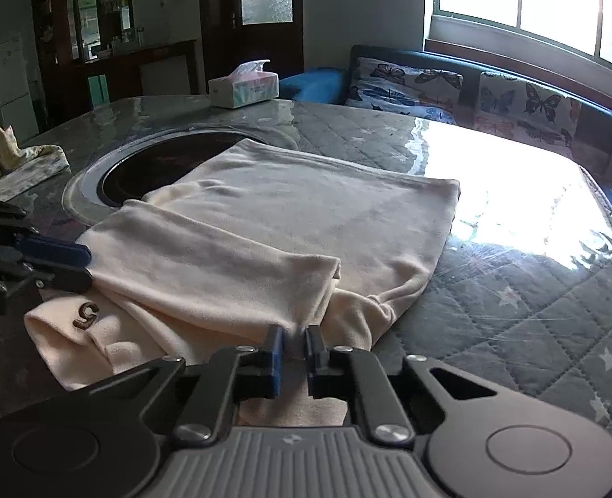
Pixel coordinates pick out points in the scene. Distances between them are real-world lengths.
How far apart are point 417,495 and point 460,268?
0.227 metres

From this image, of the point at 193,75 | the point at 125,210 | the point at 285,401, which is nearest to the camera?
the point at 285,401

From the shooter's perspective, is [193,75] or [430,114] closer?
[430,114]

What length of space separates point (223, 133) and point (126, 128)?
0.236 m

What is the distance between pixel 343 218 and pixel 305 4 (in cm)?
213.4

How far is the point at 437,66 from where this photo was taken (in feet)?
5.084

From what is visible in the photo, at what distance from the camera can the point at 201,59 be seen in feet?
7.452

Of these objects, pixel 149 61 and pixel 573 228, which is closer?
pixel 573 228

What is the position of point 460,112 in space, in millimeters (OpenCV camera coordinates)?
(829, -729, 1559)

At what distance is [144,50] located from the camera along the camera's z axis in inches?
79.07

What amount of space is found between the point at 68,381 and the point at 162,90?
3.020 m

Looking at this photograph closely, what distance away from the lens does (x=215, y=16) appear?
2113mm

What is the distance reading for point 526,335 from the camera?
0.185 m

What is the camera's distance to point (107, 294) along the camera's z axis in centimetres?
19.5

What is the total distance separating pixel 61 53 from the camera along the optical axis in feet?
9.663

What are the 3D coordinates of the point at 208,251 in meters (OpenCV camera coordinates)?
(-0.068, 0.002, 0.229)

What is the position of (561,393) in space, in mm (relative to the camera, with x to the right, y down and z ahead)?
(158, 87, 148)

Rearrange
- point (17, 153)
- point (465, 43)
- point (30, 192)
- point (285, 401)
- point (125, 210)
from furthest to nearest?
1. point (465, 43)
2. point (17, 153)
3. point (30, 192)
4. point (125, 210)
5. point (285, 401)

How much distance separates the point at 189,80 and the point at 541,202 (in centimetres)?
274.9

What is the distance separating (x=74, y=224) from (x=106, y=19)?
145.24 inches

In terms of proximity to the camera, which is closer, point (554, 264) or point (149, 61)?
point (554, 264)

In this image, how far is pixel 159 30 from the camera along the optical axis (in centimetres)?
221.9

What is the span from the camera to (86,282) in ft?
0.632
